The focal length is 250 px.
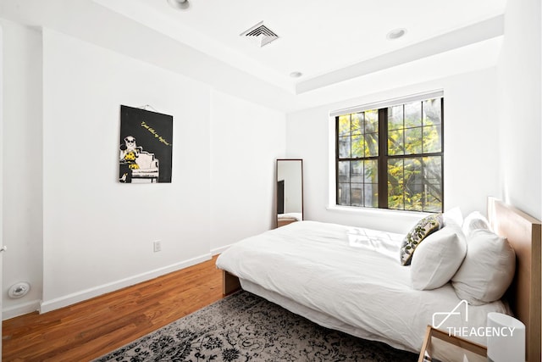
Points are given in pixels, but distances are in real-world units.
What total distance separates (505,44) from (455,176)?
4.71ft

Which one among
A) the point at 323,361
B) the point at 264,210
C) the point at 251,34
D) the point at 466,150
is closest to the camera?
the point at 323,361

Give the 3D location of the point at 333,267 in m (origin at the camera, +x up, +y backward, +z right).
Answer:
(-0.61, -1.75, 0.44)

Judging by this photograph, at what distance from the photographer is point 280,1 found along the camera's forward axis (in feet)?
6.67

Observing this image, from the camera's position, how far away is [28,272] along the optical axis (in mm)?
2082

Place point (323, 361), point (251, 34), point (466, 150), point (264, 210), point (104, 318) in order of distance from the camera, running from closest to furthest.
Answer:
1. point (323, 361)
2. point (104, 318)
3. point (251, 34)
4. point (466, 150)
5. point (264, 210)

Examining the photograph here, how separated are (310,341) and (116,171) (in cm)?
234

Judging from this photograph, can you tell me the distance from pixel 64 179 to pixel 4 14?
52.5 inches

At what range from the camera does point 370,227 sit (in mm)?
3672

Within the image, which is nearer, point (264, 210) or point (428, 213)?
point (428, 213)

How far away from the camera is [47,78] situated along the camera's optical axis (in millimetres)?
2092

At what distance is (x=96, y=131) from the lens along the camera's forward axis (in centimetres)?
238

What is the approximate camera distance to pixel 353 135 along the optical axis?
4098 millimetres

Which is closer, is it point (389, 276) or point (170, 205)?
point (389, 276)

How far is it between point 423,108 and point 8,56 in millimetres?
4461

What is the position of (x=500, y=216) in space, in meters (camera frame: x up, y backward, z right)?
(-0.25, -1.76, 1.64)

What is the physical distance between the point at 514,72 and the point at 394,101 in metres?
1.77

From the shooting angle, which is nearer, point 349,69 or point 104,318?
point 104,318

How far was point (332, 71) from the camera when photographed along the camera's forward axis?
10.7ft

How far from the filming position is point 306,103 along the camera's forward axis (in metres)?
4.12

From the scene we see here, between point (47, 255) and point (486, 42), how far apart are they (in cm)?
432

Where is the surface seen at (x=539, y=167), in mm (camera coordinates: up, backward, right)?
(65, -1186, 1287)

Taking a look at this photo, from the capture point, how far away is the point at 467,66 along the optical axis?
273cm
